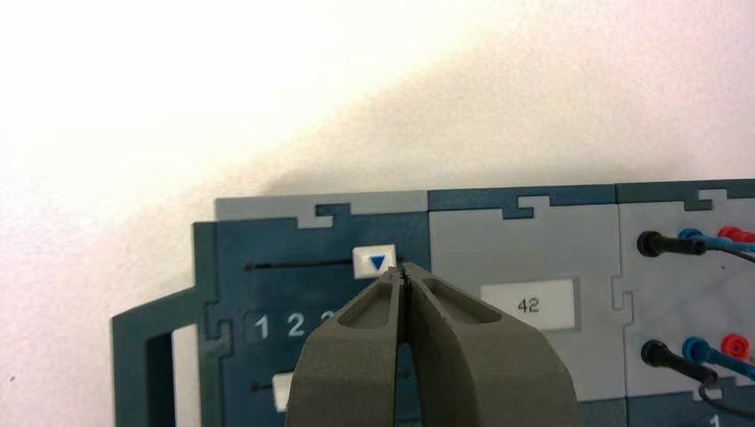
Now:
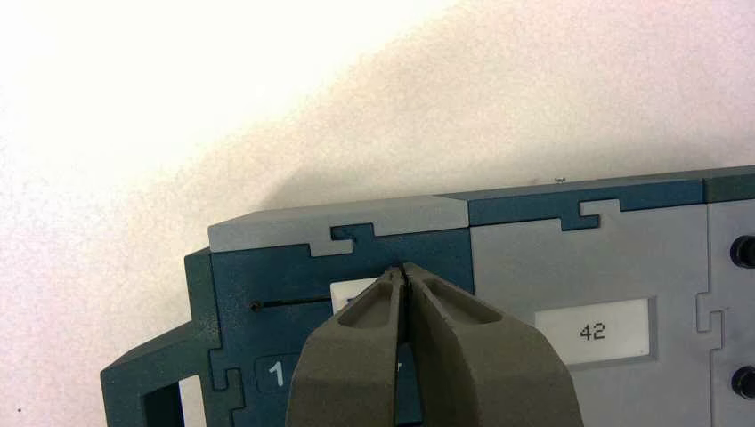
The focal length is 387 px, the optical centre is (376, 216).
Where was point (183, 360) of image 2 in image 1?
[183, 311]
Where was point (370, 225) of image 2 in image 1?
[348, 205]
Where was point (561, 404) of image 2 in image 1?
on the gripper
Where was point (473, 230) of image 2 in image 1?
[431, 214]
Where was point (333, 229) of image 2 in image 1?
[317, 206]
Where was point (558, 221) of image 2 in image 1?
[500, 211]
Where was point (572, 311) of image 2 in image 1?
[511, 287]
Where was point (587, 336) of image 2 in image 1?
[523, 309]
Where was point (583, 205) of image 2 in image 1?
[520, 199]
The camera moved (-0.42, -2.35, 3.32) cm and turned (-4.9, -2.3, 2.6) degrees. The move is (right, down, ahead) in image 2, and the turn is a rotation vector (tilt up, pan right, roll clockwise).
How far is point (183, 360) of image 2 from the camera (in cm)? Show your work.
Match in image 1: (183, 311)
Lens distortion: small
Corrected for the turn = (183, 311) rotated by (4.9, 2.3, -2.6) degrees = (209, 283)
Disparity in y = 283 - 360 = -77 px
Pixels from centre = 283 - 216 = 67 px
Depth = (focal length * move down - pixels from centre * move ahead) / disparity = (387 * (-2.35) - 67 * 3.32) / (-77) = (-909.45 - 222.44) / (-77) = -1131.89 / (-77) = 14.7 cm
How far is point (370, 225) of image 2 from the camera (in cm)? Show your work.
Match in image 1: (348, 205)
Lens distortion: small
Corrected for the turn = (348, 205) rotated by (4.9, 2.3, -2.6) degrees = (362, 173)
Disparity in y = 173 - 225 = -52 px
Pixels from centre = 173 - 216 = -43 px
Depth = (focal length * move down - pixels from centre * move ahead) / disparity = (387 * (-2.35) - (-43) * 3.32) / (-52) = (-909.45 - (-142.76)) / (-52) = -766.69 / (-52) = 14.7 cm
